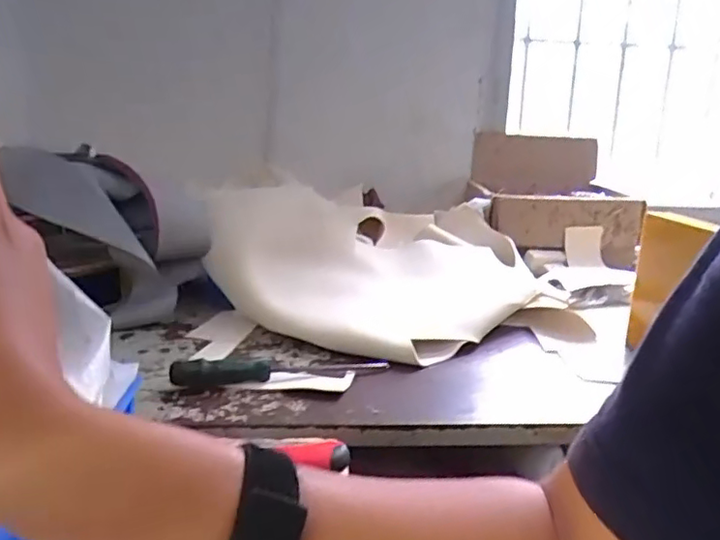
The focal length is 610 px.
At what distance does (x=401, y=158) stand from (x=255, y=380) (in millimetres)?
695

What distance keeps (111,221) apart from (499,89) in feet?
3.00

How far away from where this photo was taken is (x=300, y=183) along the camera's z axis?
1192 mm

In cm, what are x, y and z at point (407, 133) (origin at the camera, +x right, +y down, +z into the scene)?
(10.3, -29.4, 129.9)

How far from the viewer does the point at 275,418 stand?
638 millimetres

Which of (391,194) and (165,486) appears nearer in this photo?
(165,486)

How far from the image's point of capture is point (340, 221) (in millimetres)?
1054

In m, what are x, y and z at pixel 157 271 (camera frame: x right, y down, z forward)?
(-0.280, 0.002, 0.848)

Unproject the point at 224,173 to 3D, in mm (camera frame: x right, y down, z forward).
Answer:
(-255, -181, 1147)

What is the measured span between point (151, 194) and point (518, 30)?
0.93 metres

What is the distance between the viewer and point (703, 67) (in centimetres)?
148.5

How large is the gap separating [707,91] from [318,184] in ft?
3.40

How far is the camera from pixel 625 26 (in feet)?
4.67

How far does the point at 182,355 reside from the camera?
0.78m

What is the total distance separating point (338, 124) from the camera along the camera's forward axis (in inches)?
44.72

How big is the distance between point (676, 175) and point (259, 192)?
3.540 ft

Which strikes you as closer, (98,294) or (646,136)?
(98,294)

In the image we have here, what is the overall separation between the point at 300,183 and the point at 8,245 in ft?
3.27

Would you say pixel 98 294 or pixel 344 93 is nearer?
pixel 98 294

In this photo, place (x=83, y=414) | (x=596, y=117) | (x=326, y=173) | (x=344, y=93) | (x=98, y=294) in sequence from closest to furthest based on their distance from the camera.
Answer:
1. (x=83, y=414)
2. (x=98, y=294)
3. (x=344, y=93)
4. (x=326, y=173)
5. (x=596, y=117)

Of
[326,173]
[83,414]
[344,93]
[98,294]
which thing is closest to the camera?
[83,414]

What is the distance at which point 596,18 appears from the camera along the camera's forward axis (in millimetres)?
1415

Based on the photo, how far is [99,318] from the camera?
490 millimetres
